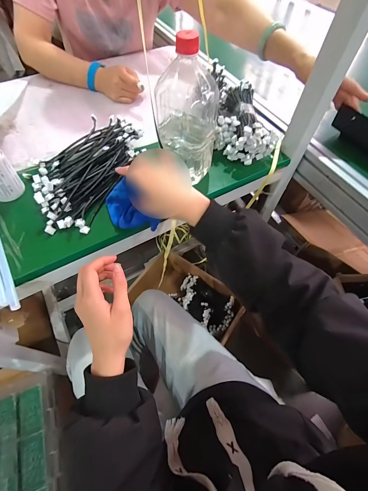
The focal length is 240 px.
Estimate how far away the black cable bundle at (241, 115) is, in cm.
52.3
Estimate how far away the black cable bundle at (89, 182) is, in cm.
46.9
